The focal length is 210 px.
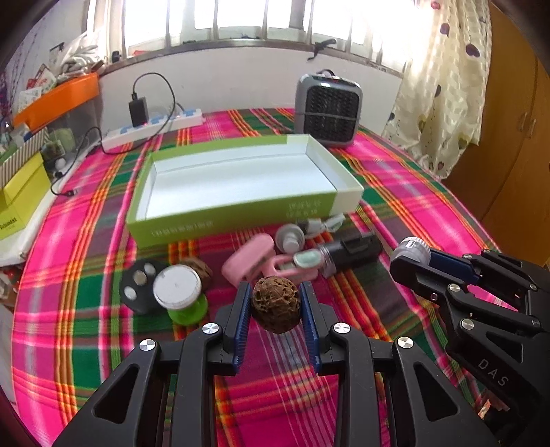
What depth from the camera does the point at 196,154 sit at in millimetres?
269

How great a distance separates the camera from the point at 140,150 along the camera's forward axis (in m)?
0.332

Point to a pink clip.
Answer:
(254, 263)

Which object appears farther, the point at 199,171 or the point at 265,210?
the point at 199,171

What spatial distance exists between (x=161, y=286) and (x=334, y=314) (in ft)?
0.358

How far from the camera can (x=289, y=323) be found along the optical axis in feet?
0.337

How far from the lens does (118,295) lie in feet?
0.472

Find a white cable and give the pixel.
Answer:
(323, 221)

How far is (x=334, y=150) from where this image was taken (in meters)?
0.355

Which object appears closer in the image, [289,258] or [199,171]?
[289,258]

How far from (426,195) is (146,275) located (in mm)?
400

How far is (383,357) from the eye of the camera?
0.062 metres

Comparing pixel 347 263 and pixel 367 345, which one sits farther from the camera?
pixel 347 263

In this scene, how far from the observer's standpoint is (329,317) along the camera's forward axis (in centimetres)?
8.6

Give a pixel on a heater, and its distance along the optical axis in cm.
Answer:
(328, 110), 30.1 cm

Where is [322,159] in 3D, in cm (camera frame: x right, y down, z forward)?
(6.7, -10.5, 27.9)

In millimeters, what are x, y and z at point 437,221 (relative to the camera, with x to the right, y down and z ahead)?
(238, -19, 245)

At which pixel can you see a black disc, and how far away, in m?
(137, 285), 0.135 m

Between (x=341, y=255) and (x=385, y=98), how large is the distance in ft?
2.546

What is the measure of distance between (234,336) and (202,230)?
13.2cm

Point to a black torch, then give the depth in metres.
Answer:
(350,252), 0.170 metres

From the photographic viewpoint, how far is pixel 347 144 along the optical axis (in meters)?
0.349

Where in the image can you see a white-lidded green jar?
(179, 292)
